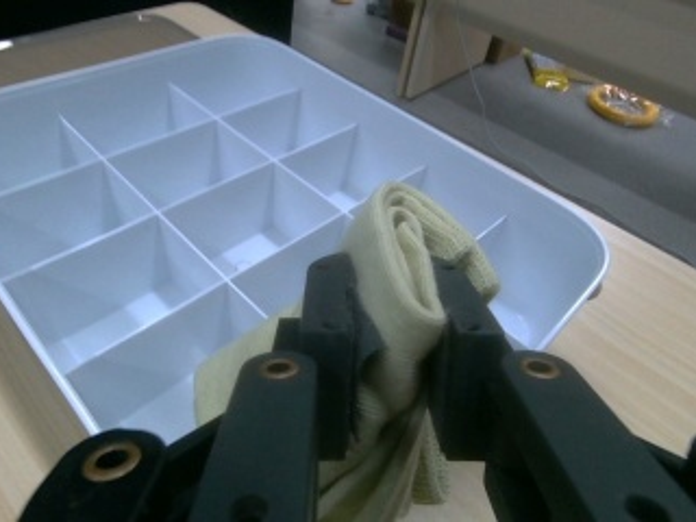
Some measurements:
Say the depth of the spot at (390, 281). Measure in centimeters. 8.8 cm.
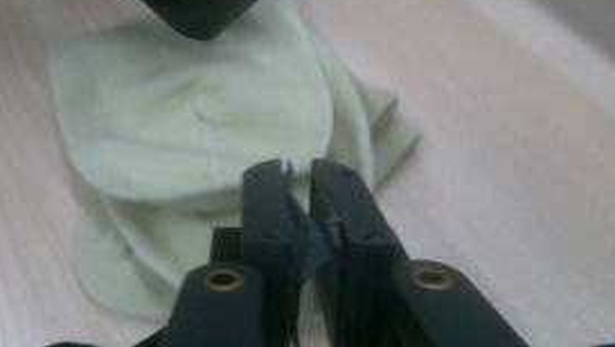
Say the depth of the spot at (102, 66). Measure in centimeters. 16.3 cm.
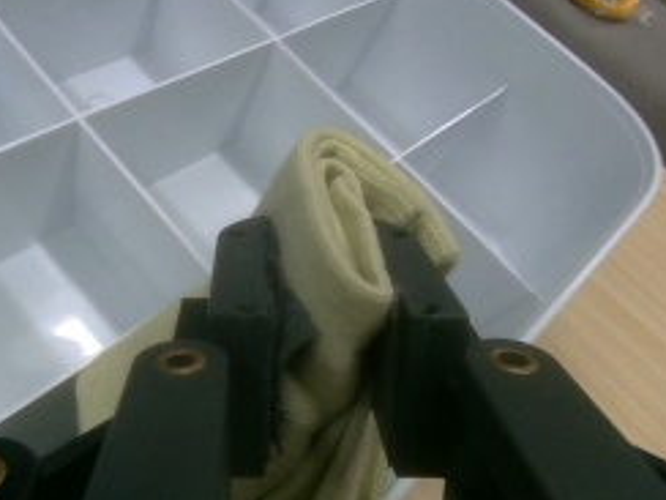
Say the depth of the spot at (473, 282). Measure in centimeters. 20.3 cm.
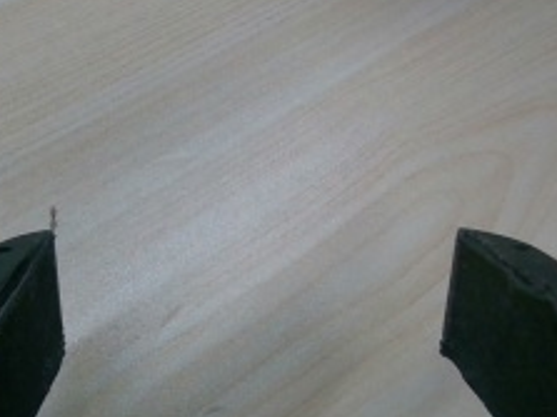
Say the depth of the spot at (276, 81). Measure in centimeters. 16.1 cm.
